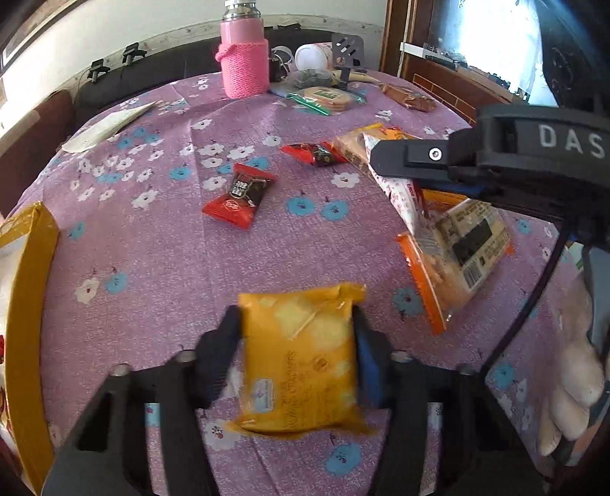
> which is nearer, pixel (403, 62) or pixel (273, 192)
pixel (273, 192)
> which is nearer, pixel (93, 262) or pixel (133, 217)
pixel (93, 262)
> which is nearer, pixel (404, 329) or pixel (192, 269)
pixel (404, 329)
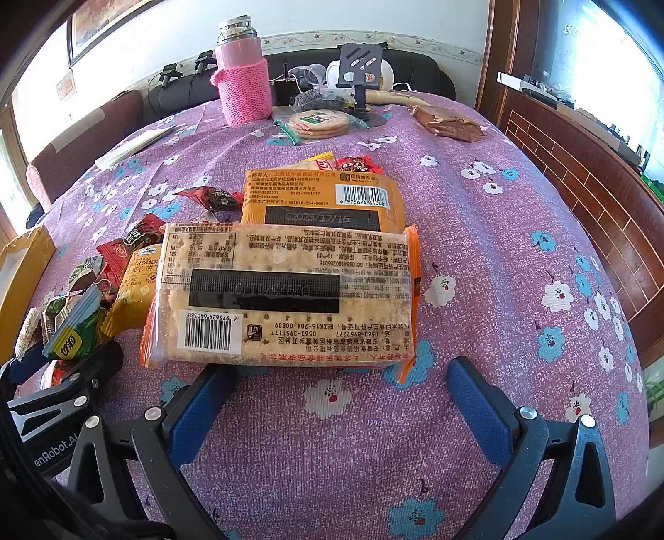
> which is nearer, pixel (387, 338) or pixel (317, 112)
pixel (387, 338)
> which is nearer, pixel (358, 249) or pixel (470, 180)
pixel (358, 249)
> which is nearer, pixel (408, 104) or pixel (224, 341)
pixel (224, 341)
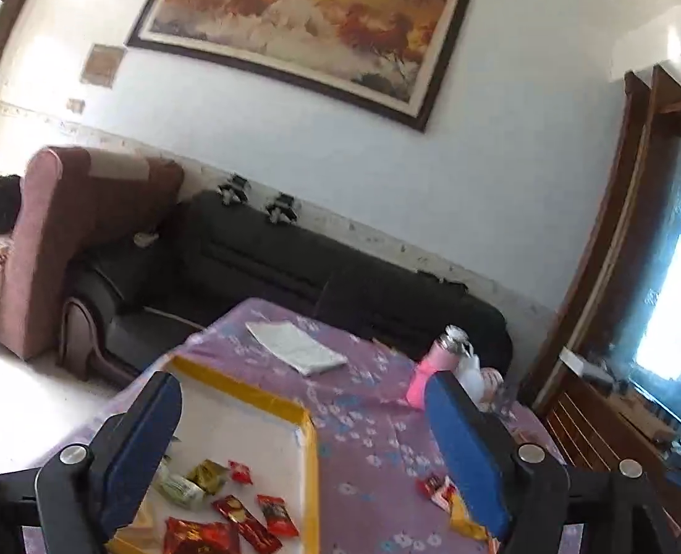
> which is nearer, pixel (379, 91) or pixel (483, 531)
pixel (483, 531)
> which is nearer, pixel (140, 344) or pixel (597, 185)
pixel (140, 344)
